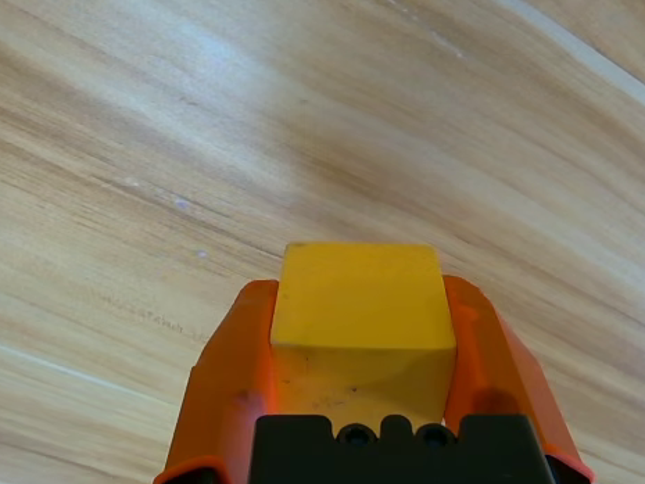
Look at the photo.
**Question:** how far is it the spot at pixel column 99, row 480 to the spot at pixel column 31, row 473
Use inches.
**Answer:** I get 1.3 in.

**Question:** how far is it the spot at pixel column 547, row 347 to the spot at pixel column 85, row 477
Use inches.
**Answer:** I get 9.5 in.

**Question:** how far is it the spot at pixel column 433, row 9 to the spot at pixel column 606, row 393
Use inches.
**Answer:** I get 8.0 in.

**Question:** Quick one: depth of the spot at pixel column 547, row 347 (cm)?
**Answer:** Roughly 24.8 cm.

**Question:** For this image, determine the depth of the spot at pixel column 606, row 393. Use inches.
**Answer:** That's 10.4 in.

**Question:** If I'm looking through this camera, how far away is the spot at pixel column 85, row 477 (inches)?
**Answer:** I'd say 11.0 in.

